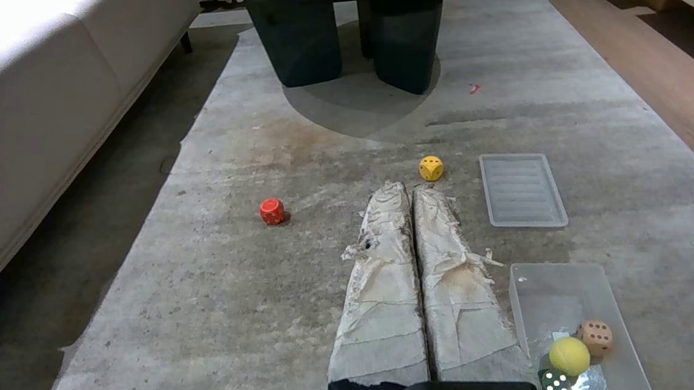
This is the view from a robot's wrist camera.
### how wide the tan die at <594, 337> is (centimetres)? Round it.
The tan die at <594, 337> is roughly 6 cm across.

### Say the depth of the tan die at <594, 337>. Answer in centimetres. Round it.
From the lens, the tan die at <594, 337> is about 70 cm away.

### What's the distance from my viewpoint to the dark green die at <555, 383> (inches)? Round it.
The dark green die at <555, 383> lies at roughly 26 in from the camera.

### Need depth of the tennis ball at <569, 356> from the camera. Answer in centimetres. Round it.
The estimated depth of the tennis ball at <569, 356> from the camera is 68 cm.

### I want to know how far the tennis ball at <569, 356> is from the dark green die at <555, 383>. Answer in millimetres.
In the real scene, the tennis ball at <569, 356> and the dark green die at <555, 383> are separated by 58 mm, point to point.

